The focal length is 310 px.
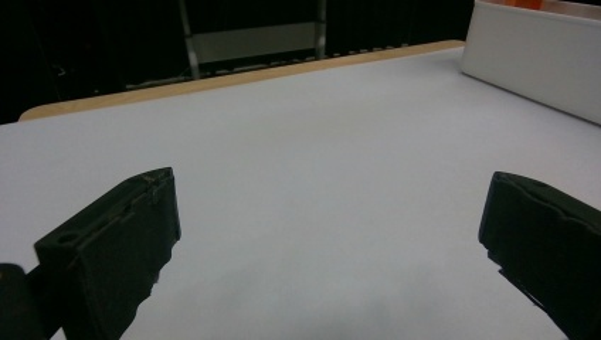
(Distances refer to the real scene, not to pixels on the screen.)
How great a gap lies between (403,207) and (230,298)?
13.5cm

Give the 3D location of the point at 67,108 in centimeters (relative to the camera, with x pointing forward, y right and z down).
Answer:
(40.0, -30.6, -8.2)

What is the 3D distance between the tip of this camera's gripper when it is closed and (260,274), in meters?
0.094

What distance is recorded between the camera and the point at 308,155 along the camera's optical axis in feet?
0.924

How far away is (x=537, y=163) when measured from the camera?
0.272 m

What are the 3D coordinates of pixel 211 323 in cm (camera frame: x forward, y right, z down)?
(15.9, -4.6, 7.9)

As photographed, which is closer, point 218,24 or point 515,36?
point 515,36

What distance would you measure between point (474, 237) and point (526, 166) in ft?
0.380

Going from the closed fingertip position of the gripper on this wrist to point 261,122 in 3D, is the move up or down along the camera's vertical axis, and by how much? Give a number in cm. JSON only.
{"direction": "up", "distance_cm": 5.9}

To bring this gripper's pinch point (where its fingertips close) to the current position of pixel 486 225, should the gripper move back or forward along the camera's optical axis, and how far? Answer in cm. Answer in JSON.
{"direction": "back", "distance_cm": 2.5}

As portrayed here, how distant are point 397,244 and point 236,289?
0.344 feet

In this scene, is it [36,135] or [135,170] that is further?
[36,135]

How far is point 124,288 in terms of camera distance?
65mm

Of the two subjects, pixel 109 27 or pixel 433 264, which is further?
pixel 109 27

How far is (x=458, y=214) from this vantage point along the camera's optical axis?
0.728 feet

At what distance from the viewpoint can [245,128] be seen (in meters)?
0.321

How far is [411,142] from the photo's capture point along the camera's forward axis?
0.300 metres

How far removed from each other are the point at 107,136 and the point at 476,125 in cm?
38.3

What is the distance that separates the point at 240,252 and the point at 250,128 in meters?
0.160

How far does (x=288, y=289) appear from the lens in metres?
0.174

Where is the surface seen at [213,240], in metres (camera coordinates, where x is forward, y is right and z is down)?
(0.203, -0.058, 0.046)

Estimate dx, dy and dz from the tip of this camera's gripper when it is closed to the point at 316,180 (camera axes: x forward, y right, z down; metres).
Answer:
(0.138, 0.004, 0.001)

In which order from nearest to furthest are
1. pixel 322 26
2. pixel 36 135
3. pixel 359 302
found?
pixel 359 302 → pixel 36 135 → pixel 322 26

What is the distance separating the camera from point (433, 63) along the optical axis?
1.604ft

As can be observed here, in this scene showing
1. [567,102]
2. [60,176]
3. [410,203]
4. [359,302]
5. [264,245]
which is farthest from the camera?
[567,102]

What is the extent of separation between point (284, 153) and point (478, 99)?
0.866 feet

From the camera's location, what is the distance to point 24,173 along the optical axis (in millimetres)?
258
